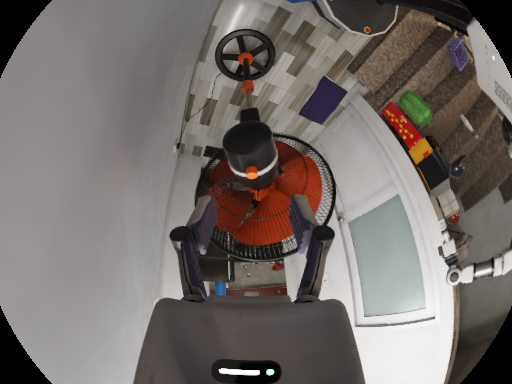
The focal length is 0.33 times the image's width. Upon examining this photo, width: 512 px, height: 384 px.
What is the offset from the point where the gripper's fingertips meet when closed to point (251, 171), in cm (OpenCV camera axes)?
(-0.6, -5.7, 18.1)

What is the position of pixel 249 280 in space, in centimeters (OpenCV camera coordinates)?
(-17.0, 231.1, 399.5)

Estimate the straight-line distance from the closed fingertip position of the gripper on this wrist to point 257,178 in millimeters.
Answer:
239

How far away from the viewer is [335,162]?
56.42 inches

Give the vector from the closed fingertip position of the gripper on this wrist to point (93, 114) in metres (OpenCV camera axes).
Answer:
(-0.228, -0.128, 0.006)

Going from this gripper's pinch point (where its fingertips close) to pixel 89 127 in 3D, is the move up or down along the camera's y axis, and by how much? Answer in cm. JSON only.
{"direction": "up", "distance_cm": 10.9}

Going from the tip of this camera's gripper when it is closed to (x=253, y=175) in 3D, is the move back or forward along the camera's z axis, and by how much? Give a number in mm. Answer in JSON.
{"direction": "forward", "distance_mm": 187}

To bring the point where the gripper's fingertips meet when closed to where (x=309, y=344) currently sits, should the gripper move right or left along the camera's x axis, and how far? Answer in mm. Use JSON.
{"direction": "right", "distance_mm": 19}

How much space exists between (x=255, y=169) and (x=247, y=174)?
0.02 meters

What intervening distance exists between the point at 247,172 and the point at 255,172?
15 millimetres

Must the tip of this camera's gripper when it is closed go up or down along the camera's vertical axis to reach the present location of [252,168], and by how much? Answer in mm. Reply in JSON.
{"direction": "up", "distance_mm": 63}

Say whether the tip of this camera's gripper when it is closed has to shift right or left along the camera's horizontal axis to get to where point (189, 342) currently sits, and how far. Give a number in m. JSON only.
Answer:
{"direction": "left", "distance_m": 0.017}

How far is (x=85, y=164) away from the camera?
153 mm

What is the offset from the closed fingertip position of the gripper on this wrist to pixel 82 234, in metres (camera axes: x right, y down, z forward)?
(-0.264, 0.047, 0.020)

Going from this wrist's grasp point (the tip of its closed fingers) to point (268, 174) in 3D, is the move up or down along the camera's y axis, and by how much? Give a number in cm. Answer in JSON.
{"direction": "up", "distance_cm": 5.7}

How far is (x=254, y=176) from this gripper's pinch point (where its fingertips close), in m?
0.20

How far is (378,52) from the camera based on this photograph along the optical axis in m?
0.68

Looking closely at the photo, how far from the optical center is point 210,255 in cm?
149.9

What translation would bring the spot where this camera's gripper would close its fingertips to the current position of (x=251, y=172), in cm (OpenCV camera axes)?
(-0.5, -5.5, 18.0)

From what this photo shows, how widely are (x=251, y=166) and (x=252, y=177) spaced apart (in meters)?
0.02
